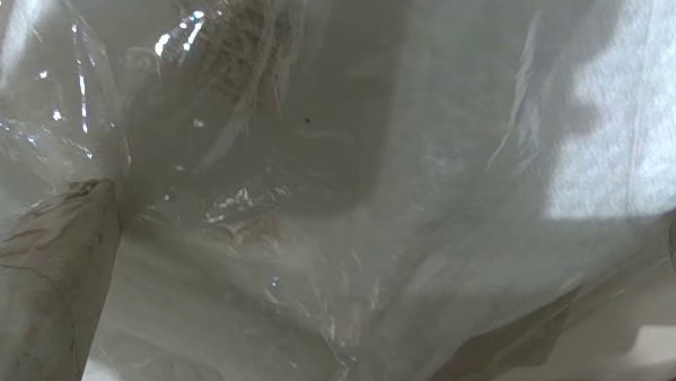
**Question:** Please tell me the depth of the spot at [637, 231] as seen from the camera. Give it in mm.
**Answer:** The spot at [637, 231] sits about 131 millimeters away.

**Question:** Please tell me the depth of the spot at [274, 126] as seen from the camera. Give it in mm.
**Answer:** The spot at [274, 126] sits about 127 millimeters away.

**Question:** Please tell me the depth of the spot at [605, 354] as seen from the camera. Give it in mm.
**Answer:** The spot at [605, 354] sits about 167 millimeters away.

